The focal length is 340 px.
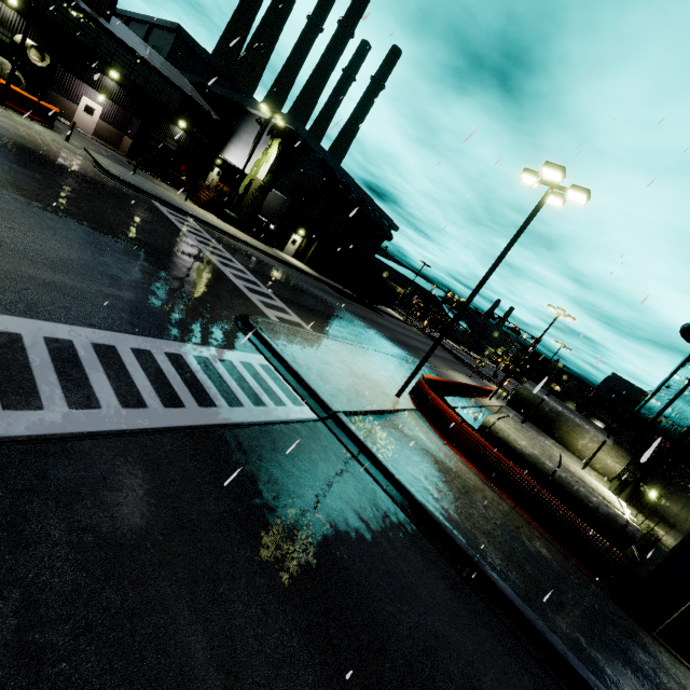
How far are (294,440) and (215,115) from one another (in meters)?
38.1

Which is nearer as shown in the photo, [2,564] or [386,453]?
[2,564]

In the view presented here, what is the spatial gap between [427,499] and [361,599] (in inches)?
186

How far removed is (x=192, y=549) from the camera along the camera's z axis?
423cm

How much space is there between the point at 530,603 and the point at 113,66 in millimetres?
41138

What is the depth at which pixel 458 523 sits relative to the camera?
918 cm

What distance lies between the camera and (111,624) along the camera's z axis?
3.19 m

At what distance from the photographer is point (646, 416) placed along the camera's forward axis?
24.9 m

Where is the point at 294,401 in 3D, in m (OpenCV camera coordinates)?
(-1.35, 1.52, 9.27)

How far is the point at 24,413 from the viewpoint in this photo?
4.48 metres

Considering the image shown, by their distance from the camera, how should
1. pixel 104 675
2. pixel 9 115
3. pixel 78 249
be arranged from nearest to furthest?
pixel 104 675, pixel 78 249, pixel 9 115

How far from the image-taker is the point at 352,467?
8.06 meters

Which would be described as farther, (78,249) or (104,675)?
(78,249)

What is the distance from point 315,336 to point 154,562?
1171cm

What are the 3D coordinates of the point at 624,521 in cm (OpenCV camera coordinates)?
(901, 568, 1111)

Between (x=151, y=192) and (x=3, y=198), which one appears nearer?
(x=3, y=198)

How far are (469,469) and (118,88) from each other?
3807cm

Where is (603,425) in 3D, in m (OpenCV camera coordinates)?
(57.02, 17.74, 76.19)

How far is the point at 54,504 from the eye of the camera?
3.78 m

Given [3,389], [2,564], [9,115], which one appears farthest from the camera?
[9,115]

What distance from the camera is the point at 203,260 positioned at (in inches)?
647

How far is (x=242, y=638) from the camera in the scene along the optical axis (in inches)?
146

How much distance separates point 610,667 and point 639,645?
6.20ft
